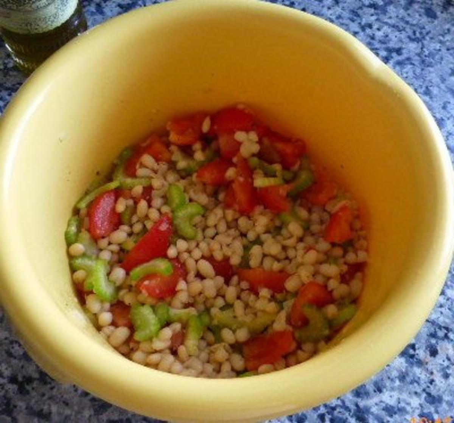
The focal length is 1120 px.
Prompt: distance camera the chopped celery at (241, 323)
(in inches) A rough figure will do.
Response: 23 in

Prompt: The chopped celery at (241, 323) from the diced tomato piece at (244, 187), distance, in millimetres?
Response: 83 mm

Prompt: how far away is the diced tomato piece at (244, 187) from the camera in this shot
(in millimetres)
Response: 630 mm

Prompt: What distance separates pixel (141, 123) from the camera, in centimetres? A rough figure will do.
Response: 65 cm

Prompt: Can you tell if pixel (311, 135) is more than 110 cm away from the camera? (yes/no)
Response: No

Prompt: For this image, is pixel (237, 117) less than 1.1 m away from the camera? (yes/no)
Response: Yes

